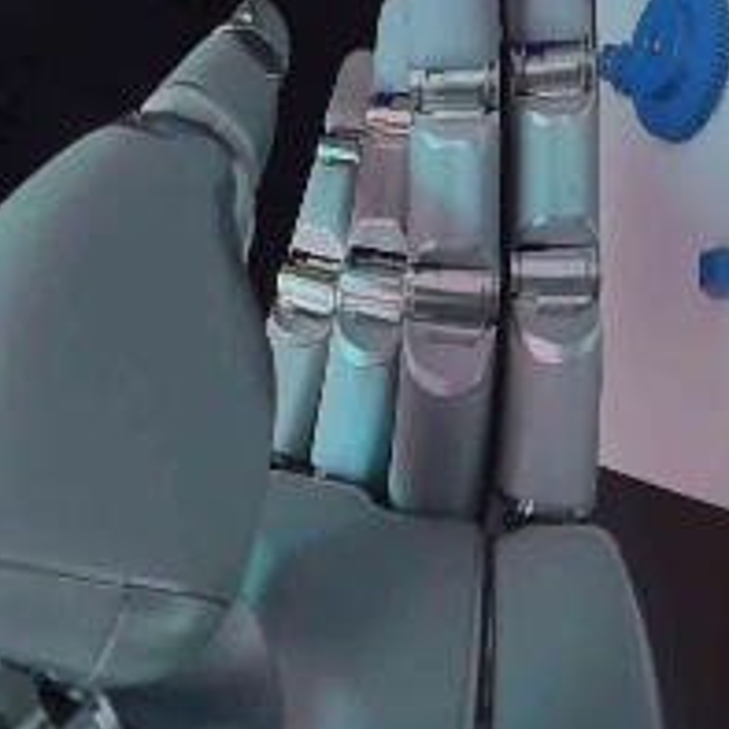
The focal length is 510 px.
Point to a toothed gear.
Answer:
(682, 49)

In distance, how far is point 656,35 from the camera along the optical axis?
19.7 cm

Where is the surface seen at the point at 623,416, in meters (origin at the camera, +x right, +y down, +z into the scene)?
(0.121, 0.025, 0.232)

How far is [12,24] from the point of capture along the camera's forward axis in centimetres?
45.5

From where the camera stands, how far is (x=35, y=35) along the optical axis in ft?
1.504

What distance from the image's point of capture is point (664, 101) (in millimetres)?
199

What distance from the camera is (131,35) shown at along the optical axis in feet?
1.549

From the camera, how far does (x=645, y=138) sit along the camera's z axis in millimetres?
233

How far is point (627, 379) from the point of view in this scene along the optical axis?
234 millimetres

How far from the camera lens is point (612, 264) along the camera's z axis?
254 mm

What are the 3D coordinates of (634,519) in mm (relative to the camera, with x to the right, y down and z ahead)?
(120, 60, 217)
